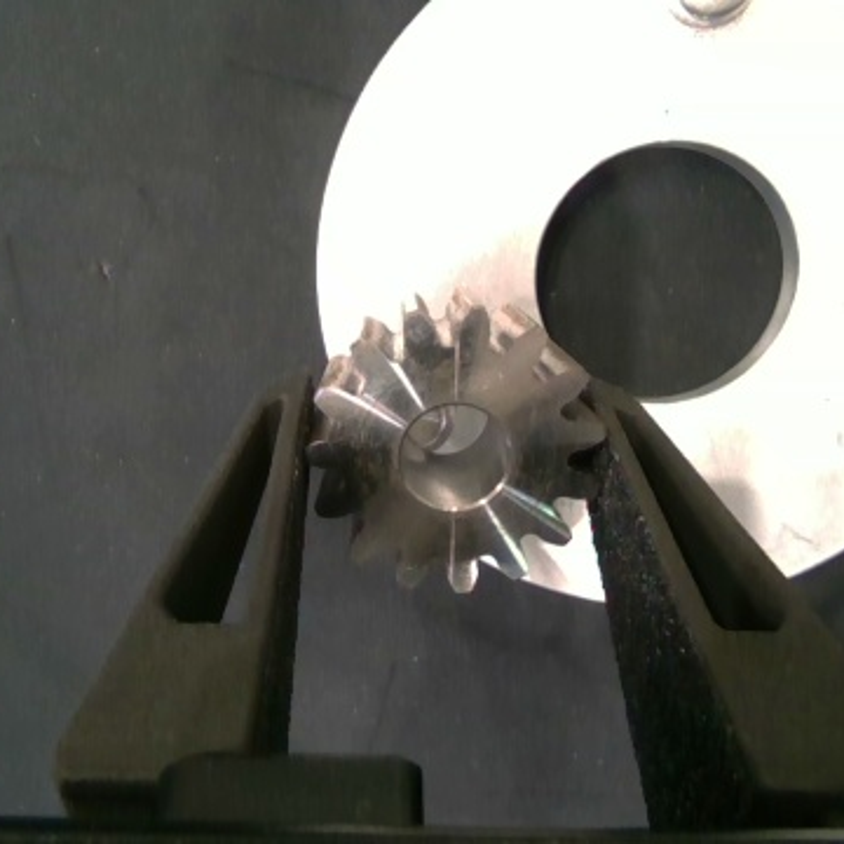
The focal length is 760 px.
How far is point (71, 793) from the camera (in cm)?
6.4
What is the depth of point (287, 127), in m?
0.155
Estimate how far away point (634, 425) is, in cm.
10.7
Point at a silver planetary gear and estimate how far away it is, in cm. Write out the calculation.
Position in the image: (455, 423)
Edge pixels: (425, 574), (482, 308)
Apparent size = √((482 − 425)² + (574 − 308)²) = 272 px
Actual size ≈ 3.9 cm
Distance from the camera = focal length × actual size / apparent size = 760 × 3.9 / 272 = 10.9 cm
